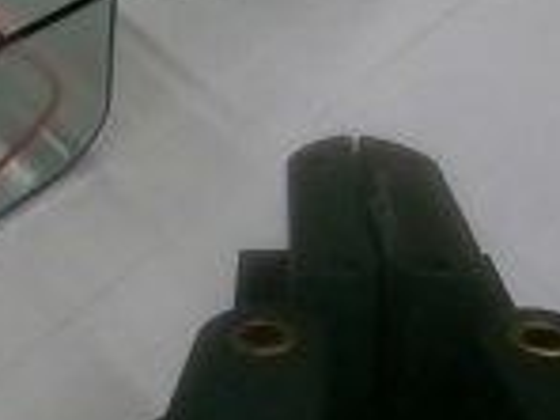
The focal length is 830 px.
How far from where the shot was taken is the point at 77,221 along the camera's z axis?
161 millimetres

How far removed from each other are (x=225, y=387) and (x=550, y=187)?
0.451 feet

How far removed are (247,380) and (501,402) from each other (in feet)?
0.068

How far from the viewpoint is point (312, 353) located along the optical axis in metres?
0.071

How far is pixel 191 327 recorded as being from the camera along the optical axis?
15.3cm

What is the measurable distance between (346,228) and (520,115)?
12.0 centimetres

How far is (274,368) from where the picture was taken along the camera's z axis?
0.225 feet

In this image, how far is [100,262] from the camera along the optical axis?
0.157 metres

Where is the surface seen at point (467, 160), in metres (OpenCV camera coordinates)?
(0.042, -0.011, 0.186)

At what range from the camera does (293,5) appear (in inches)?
8.04

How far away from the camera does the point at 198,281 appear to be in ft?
0.520

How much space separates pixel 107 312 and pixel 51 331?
0.010 m

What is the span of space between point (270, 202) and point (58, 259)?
4.4cm

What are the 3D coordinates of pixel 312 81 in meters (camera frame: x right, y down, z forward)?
(0.007, -0.030, 0.191)

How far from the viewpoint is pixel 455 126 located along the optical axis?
0.625ft

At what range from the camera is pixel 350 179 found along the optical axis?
0.103m

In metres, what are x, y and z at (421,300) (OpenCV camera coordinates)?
(0.014, 0.009, 0.080)
